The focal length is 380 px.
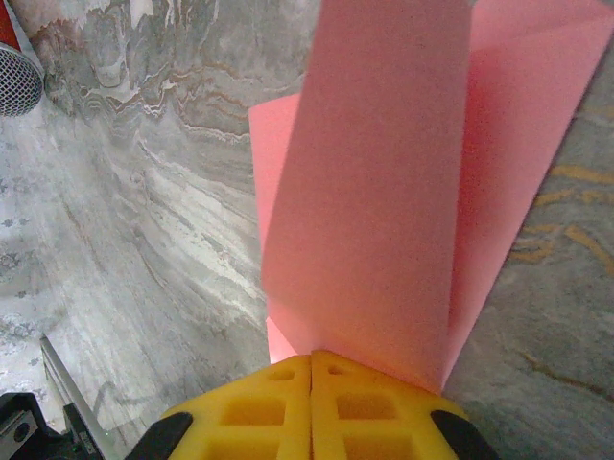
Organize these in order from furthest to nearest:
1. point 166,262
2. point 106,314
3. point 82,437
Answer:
point 82,437 → point 106,314 → point 166,262

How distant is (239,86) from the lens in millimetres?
103

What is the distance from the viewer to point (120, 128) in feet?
0.580

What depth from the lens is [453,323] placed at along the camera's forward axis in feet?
0.220

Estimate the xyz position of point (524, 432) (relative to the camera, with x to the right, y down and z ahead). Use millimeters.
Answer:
(36, 33, 61)

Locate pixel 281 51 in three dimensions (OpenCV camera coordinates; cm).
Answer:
(-0.6, -4.3, 8.9)

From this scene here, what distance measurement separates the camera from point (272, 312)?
4.17 inches

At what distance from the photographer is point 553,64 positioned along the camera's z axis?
0.165 ft

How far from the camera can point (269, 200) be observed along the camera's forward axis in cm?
9.9

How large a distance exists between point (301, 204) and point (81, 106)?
199 millimetres

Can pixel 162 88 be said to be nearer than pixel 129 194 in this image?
Yes

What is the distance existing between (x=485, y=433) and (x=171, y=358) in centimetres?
14.8

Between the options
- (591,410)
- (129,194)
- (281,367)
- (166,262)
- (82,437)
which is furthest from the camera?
(82,437)

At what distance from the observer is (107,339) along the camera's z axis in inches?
10.36

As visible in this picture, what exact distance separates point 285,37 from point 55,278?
0.419 meters

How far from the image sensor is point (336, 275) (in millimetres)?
83

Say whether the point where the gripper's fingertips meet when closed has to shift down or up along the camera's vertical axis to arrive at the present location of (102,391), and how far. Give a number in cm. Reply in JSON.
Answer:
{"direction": "down", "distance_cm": 9.9}

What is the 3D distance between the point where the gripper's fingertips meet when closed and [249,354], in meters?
0.035

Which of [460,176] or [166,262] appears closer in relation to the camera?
[460,176]

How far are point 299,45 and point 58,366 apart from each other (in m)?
0.575

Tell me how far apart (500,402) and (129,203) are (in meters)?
0.175

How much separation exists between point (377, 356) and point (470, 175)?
0.042 m

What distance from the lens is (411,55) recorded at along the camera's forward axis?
62mm

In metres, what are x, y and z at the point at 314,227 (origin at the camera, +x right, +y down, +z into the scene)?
(0.001, -0.001, 0.086)

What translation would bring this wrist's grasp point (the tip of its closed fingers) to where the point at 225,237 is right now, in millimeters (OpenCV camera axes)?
(-28, -33, 28)

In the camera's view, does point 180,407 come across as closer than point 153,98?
Yes

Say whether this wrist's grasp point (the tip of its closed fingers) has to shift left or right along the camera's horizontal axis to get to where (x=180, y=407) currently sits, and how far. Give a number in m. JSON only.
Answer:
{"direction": "left", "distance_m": 0.024}
